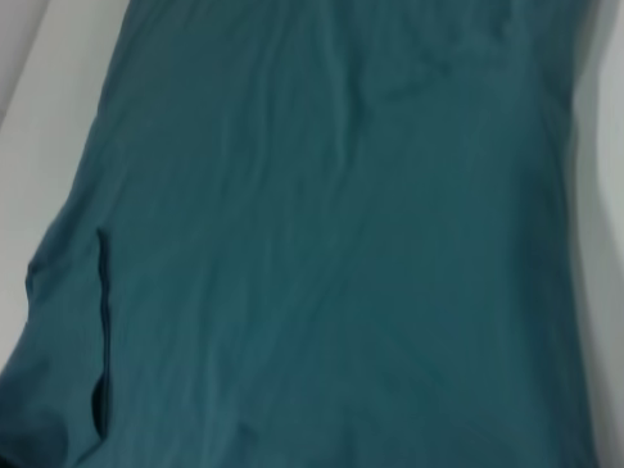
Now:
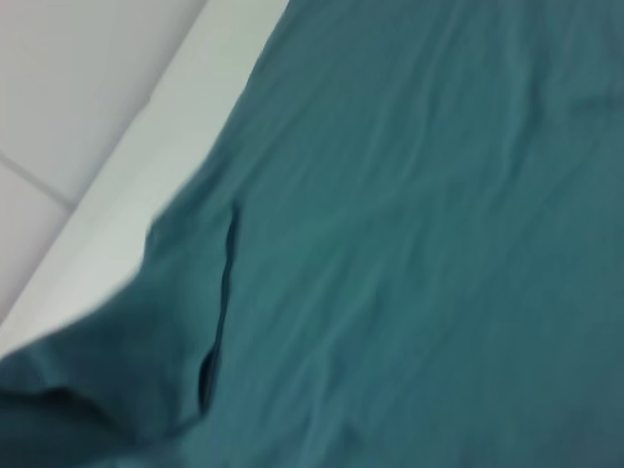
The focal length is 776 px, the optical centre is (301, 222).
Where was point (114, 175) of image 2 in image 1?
out of view
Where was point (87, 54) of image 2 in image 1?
out of view
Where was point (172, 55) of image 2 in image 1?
out of view
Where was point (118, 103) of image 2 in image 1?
out of view
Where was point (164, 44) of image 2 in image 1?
out of view
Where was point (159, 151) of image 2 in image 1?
out of view
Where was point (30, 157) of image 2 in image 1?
out of view
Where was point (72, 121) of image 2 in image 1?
out of view
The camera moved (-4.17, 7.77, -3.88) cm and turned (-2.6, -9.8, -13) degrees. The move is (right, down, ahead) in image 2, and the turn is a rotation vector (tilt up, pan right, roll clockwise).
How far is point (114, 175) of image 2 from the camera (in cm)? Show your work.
Match in image 1: out of view, so can't triangulate
Estimated depth ≈ 92.6 cm
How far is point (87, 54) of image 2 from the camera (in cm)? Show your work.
Match in image 1: out of view, so can't triangulate
Estimated depth ≈ 101.1 cm
